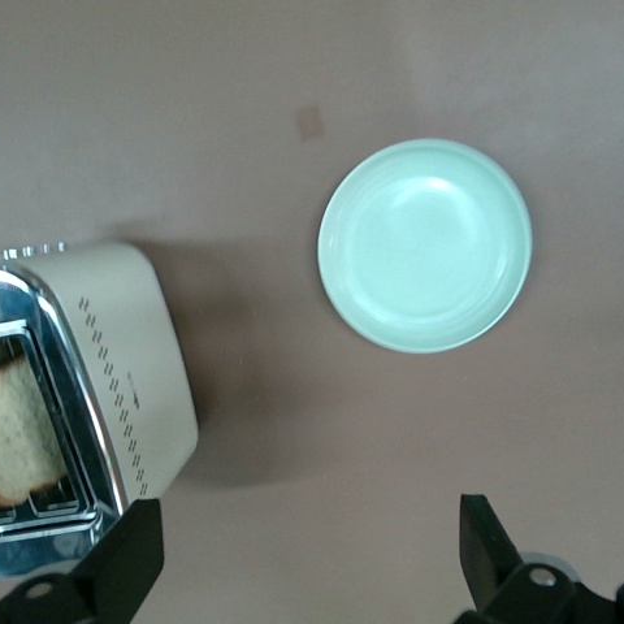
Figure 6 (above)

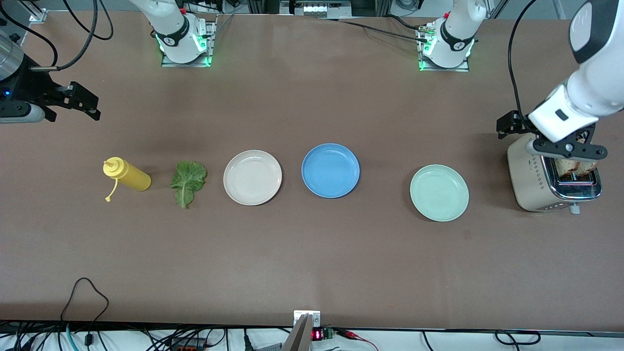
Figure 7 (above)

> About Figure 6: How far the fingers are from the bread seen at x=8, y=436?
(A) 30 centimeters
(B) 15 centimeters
A
